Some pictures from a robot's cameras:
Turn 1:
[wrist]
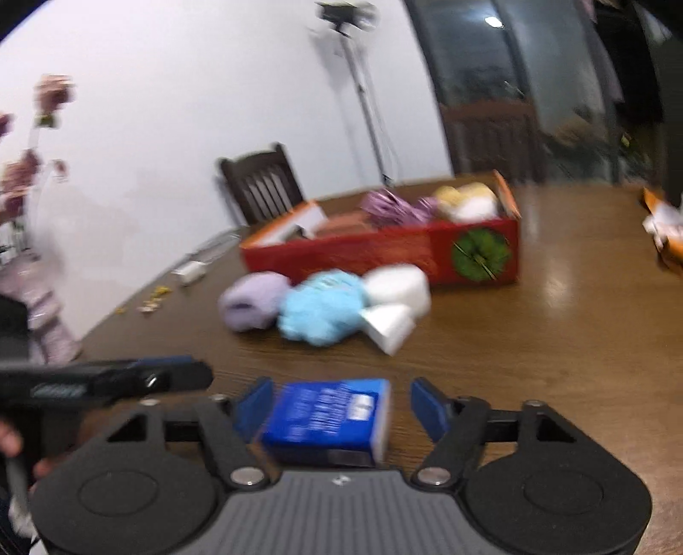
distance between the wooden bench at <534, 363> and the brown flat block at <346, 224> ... 14.2 inches
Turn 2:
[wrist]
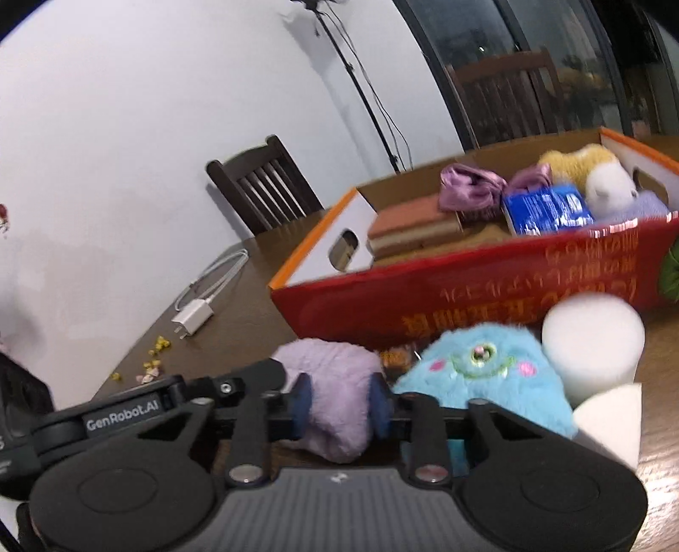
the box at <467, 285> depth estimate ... 6.3 inches
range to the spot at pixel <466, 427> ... 3.4 inches
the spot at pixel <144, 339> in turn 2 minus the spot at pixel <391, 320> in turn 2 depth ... 13.9 inches
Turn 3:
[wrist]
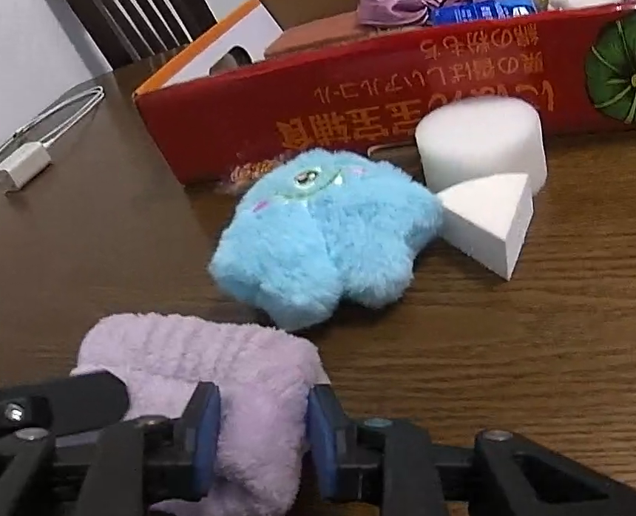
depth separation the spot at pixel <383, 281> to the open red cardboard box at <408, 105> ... 2.9 inches
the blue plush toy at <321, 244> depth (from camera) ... 8.3 inches
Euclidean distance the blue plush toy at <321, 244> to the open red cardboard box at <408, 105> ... 4.2 inches
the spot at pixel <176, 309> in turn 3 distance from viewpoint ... 10.1 inches
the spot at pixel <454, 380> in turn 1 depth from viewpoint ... 8.1 inches
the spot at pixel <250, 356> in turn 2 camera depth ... 12.1 inches
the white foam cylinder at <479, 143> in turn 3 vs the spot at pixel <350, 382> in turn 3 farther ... the white foam cylinder at <479, 143> in turn 3
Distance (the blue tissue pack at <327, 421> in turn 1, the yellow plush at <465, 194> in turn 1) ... 14.7 inches
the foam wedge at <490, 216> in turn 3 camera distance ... 7.9 inches
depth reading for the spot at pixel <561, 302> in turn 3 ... 7.3 inches
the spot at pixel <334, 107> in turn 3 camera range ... 11.2 inches
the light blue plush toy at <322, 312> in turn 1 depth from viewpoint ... 10.8 inches
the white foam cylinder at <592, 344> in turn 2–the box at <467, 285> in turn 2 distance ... 2.9 inches
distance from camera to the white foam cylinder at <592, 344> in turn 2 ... 4.4 inches
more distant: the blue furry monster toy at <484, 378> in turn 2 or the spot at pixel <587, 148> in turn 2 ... the spot at pixel <587, 148> in turn 2
